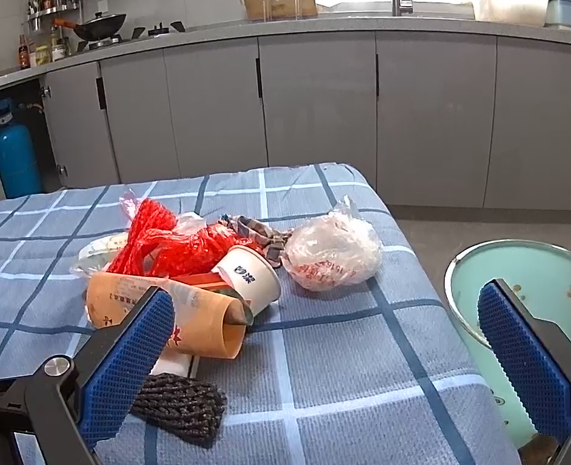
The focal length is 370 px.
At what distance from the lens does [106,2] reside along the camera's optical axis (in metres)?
1.84

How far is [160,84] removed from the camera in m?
1.42

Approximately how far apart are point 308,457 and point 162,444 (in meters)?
0.10

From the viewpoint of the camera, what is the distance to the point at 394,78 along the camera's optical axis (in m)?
1.16

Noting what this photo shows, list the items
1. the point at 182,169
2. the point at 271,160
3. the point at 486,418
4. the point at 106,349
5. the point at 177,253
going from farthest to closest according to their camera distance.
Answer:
1. the point at 182,169
2. the point at 271,160
3. the point at 177,253
4. the point at 486,418
5. the point at 106,349

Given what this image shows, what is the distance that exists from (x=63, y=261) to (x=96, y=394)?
18.84 inches

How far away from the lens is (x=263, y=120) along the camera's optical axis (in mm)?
1379

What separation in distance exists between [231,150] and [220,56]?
0.38 metres

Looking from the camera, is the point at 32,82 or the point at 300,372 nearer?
the point at 300,372

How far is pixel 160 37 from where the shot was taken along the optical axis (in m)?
1.31

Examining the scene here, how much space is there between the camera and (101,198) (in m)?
0.64

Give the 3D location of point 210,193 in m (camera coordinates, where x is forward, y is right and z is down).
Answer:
(0.616, -0.125, -0.062)

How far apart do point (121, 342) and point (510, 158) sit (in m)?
1.41

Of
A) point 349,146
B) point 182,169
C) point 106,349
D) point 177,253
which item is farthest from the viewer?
point 182,169

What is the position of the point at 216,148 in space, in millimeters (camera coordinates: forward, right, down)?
(1498, -289, -339)

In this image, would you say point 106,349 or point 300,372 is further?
point 300,372

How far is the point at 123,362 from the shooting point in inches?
3.46

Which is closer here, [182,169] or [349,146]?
[349,146]

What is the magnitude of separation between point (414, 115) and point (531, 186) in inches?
21.52

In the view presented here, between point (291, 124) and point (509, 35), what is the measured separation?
85.7 cm

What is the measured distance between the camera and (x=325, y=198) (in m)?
0.57

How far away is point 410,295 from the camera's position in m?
0.36

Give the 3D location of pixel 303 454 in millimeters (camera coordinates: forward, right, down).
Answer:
(224, 9, 153)
